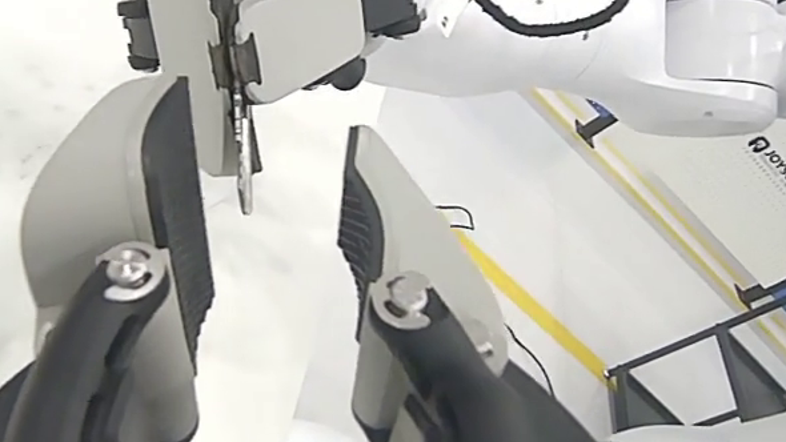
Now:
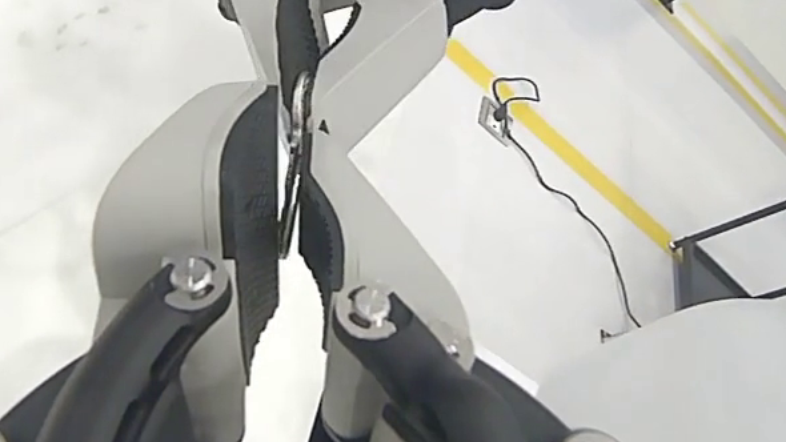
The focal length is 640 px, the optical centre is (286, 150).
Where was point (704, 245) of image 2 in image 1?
[636, 374]
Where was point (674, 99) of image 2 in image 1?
[600, 228]
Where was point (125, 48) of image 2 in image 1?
hidden
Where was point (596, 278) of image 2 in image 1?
hidden
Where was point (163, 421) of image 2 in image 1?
on the gripper
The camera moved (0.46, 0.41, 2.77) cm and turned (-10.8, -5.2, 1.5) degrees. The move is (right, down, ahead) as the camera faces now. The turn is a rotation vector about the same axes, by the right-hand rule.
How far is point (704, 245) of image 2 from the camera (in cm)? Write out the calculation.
Match in image 1: (636, 374)
Lens distortion: too large to triangulate
Depth ≈ 223.9 cm
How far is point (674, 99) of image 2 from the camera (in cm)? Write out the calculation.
Match in image 1: (600, 228)
Lens distortion: small
Corrected for the turn = (600, 228) rotated by (10.8, 5.2, -1.5) degrees = (675, 98)
Disparity in x = 675 - 674 = 1 px, too small to triangulate
Depth ≈ 285.2 cm
